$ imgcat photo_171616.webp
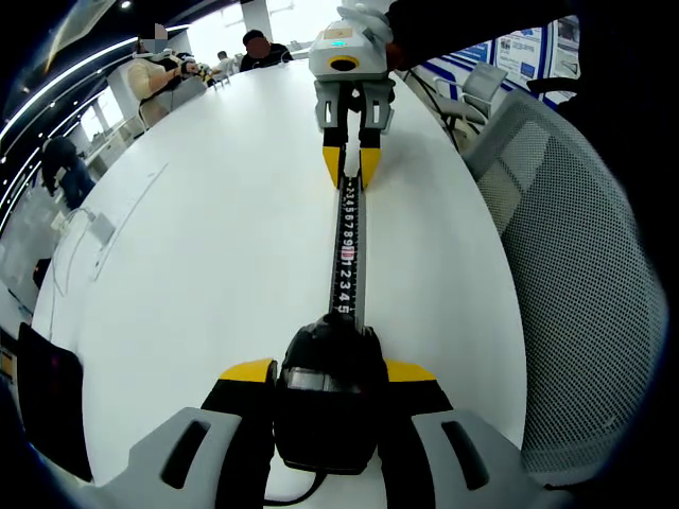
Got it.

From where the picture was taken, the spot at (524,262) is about 18.9 centimetres away.
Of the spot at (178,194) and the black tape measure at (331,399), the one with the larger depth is the spot at (178,194).
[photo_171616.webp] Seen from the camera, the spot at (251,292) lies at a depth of 19.3 centimetres.
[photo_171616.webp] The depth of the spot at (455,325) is 16.2 centimetres.
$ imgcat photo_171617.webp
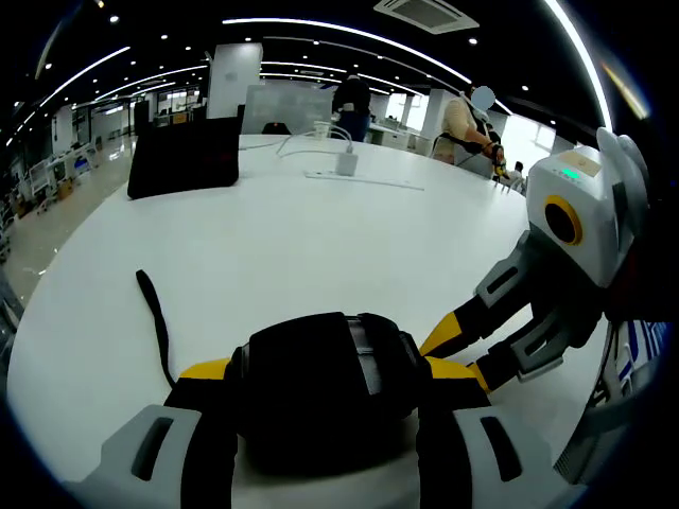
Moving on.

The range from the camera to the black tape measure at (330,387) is 6.2 centimetres.
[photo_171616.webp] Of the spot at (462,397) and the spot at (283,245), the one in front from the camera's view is the spot at (462,397).
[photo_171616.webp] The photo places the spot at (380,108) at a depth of 20.0 centimetres.
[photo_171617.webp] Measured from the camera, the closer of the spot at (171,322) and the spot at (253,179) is the spot at (171,322).
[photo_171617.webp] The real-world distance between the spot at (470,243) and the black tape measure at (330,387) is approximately 37.8 centimetres.
